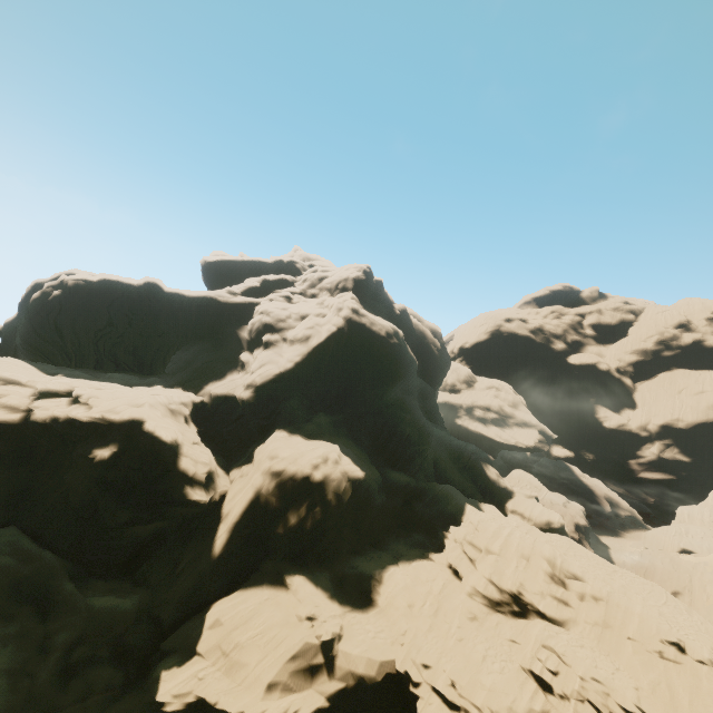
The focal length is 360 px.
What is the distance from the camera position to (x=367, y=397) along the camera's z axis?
41.7m

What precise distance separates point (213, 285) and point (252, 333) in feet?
85.1

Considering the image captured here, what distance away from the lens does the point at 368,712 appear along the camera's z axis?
704 inches

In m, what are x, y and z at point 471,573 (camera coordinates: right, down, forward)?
(7.77, 14.61, 24.03)

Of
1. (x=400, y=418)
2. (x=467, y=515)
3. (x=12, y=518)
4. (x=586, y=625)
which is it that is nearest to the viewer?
(x=586, y=625)

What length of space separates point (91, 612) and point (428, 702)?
62.0ft

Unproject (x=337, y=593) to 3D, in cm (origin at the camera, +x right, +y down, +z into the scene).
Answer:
(-125, 1522, 2292)

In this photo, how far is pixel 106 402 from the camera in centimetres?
2622

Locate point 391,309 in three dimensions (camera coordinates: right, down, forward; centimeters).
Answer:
(617, -833, 6269)

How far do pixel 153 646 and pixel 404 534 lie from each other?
19.4m

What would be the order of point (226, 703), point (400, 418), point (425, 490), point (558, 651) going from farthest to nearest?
point (400, 418)
point (425, 490)
point (558, 651)
point (226, 703)

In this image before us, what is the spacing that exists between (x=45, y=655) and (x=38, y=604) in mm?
3014

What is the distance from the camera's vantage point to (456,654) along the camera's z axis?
62.7 ft

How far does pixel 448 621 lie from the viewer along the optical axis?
69.0 ft

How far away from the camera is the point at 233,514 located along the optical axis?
25.1 metres

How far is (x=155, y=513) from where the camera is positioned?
24.5m

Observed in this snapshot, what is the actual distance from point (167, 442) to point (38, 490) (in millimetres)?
10236

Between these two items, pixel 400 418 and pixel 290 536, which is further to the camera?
pixel 400 418

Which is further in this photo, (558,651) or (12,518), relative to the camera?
(12,518)

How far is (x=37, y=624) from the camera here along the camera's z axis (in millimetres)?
18906

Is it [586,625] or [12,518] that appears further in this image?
[12,518]

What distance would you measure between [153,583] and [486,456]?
43.8 metres

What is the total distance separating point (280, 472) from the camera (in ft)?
90.0
